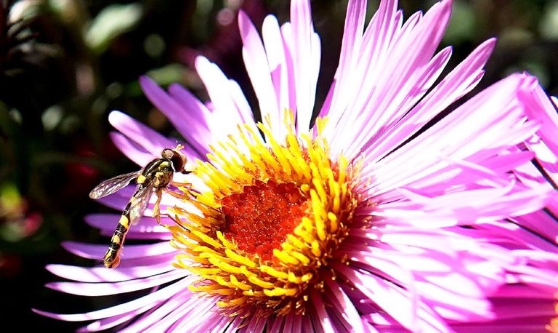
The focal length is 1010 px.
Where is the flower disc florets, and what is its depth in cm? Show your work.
Position in the image: (266, 221)
Edges: (219, 305), (322, 121)
Span in pixels = sqrt((322 - 219)^2 + (305 - 121)^2) = 211 px
True span: about 1.4 cm
Distance from the camera = focal length * true span / span in pixels = 1010 * 1.4 / 211 = 6.7 cm
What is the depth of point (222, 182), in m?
0.070
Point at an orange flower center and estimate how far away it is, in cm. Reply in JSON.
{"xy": [263, 216], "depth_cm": 6.8}
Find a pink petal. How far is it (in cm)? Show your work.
Position in the image: (123, 306)
Edges: (35, 312), (189, 283)
Span in pixels = sqrt((189 - 35)^2 + (312 - 283)^2) = 157 px
True span: about 1.0 cm
Distance from the camera = focal length * true span / span in pixels = 1010 * 1.0 / 157 = 6.4 cm
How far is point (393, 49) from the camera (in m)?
0.062
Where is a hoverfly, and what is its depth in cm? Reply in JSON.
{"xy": [142, 195], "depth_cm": 6.8}
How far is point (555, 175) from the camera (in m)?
0.058
